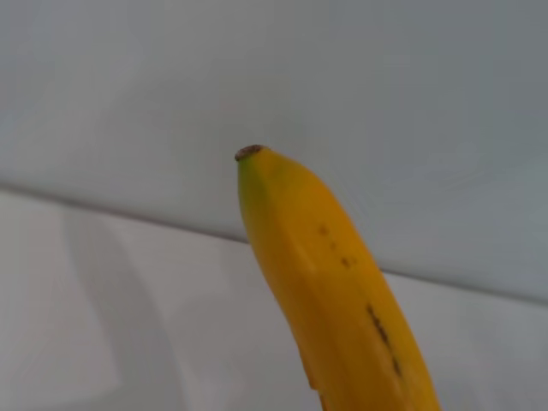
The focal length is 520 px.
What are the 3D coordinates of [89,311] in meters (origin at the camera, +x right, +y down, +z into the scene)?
(-0.107, 0.062, 0.315)

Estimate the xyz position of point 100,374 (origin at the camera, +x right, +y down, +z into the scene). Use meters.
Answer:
(-0.097, 0.096, 0.304)

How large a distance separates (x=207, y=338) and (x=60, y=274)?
0.355 ft

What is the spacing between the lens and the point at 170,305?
354mm

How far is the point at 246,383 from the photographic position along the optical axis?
0.366 meters

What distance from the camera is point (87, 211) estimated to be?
0.345m

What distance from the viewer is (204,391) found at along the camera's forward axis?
0.343 m

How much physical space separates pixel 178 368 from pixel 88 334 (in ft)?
0.208

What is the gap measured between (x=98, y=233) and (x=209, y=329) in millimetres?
100

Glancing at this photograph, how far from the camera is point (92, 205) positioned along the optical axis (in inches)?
13.72

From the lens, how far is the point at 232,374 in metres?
0.362

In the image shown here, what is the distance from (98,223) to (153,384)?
0.358 ft

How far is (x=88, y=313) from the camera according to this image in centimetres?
31.4

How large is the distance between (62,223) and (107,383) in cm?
10.1

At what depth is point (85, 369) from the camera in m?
0.299

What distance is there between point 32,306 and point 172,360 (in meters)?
0.093

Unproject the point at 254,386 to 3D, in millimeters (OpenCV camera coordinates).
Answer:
(-10, 126, 369)

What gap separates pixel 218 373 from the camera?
0.356 m
